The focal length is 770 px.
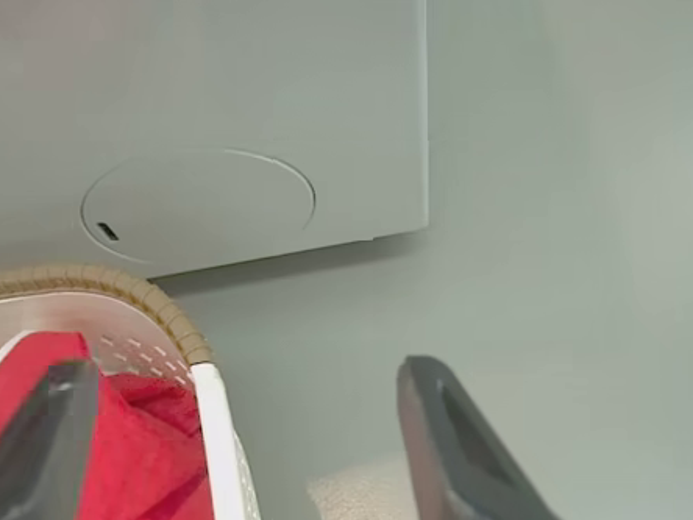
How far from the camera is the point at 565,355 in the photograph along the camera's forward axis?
0.403m

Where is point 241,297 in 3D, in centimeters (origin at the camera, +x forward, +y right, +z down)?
(45.5, -6.3, 2.2)

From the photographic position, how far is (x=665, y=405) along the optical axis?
0.381m

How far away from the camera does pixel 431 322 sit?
0.425 m

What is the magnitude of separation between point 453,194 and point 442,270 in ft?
0.164

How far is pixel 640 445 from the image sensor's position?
37.4 centimetres

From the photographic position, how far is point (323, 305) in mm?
444

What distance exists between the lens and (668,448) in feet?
1.216

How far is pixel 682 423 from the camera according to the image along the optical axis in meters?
0.375

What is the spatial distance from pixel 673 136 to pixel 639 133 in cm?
1.8

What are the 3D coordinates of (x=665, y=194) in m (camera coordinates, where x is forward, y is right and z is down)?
(0.438, 0.171, -0.034)

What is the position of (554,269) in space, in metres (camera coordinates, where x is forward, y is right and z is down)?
(0.428, 0.111, 0.006)

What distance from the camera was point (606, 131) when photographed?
46.4 centimetres

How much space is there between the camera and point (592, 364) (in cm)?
39.8
